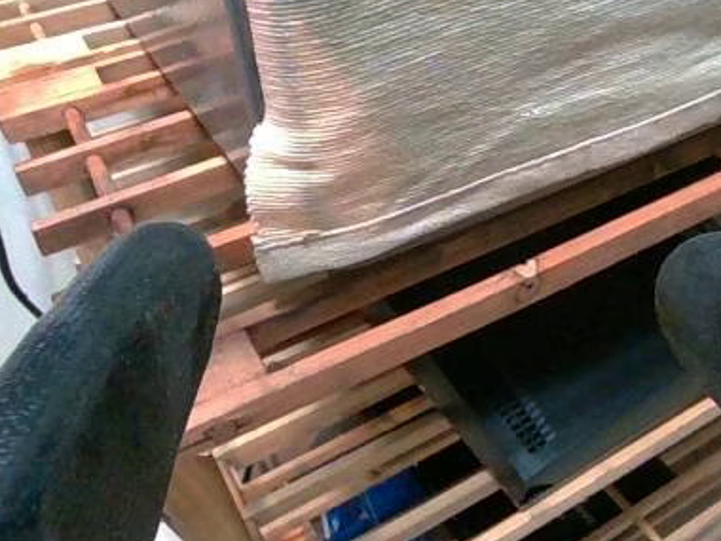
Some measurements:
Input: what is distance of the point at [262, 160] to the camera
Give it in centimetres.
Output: It's roughly 22.4 cm from the lens.
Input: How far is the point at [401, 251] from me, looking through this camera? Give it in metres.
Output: Looks like 0.254 m.
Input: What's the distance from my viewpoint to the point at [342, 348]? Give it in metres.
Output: About 0.244 m from the camera.
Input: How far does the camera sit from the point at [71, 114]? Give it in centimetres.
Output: Roughly 37.0 cm.
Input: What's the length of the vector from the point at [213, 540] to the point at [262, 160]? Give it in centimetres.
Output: About 14.6 cm.
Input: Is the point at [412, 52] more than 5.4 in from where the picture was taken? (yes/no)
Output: yes
